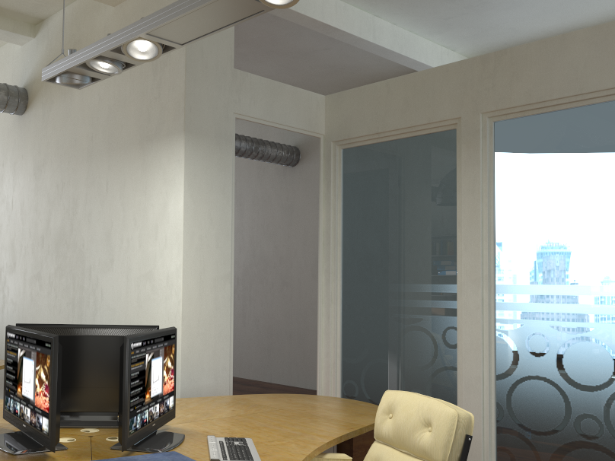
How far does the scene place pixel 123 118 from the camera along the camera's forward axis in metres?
5.98

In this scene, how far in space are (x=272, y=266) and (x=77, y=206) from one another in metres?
5.00

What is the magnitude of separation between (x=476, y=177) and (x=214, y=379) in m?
2.66

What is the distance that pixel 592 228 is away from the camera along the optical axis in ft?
17.3

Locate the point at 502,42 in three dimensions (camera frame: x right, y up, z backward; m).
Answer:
(2.22, 2.19, -8.55)

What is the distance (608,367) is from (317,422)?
90.7 inches

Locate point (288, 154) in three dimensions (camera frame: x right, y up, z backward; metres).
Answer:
(-0.30, 1.17, -10.63)

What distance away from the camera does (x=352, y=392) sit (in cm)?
646

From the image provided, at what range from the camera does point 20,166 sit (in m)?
7.28

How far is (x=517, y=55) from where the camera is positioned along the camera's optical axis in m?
5.64

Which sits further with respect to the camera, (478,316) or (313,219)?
(313,219)

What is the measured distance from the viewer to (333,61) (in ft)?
29.4

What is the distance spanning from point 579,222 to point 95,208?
4010 mm

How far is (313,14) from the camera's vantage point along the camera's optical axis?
6752mm

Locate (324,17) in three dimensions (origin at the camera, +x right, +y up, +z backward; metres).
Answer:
(0.15, 2.09, -6.88)

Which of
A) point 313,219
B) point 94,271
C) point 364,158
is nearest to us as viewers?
point 94,271

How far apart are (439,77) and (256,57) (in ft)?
10.7

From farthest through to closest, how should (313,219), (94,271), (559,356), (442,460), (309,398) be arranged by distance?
(313,219), (94,271), (559,356), (309,398), (442,460)

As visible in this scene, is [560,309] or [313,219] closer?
[560,309]

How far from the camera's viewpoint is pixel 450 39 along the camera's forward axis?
8362mm

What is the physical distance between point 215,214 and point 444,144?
2019 mm

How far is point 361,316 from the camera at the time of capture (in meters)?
6.45
